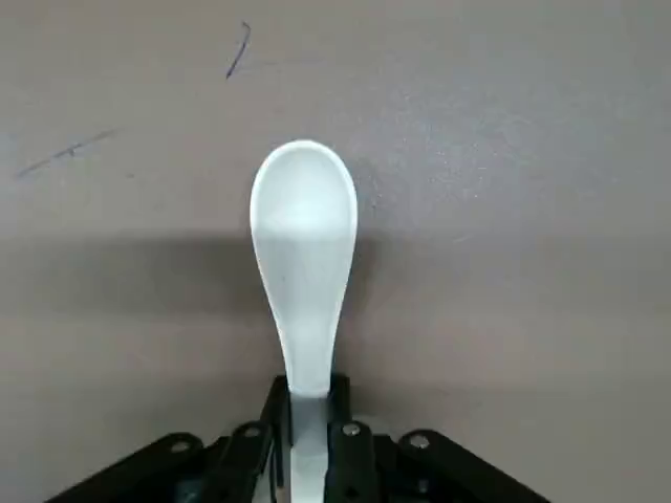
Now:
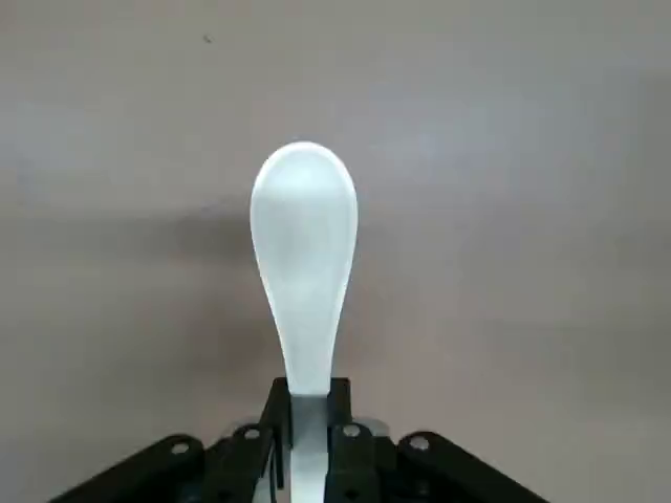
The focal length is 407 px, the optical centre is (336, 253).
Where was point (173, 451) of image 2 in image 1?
on the gripper
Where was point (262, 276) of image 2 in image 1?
moved
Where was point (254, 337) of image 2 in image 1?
[162, 398]
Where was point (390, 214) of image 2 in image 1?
[417, 153]
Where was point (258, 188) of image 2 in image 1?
moved
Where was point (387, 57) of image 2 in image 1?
out of view
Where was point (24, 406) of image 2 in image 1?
out of view
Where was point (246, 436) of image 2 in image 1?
on the gripper
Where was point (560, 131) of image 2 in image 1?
out of view
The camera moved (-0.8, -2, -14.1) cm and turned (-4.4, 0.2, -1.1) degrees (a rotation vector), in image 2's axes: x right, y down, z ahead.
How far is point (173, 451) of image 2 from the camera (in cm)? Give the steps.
In image 1: it moves with the camera, so can't triangulate
Depth by eye ≈ 10.1 cm
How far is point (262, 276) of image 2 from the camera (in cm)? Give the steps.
In image 1: it moved, so can't triangulate
Depth by eye ≈ 14.5 cm
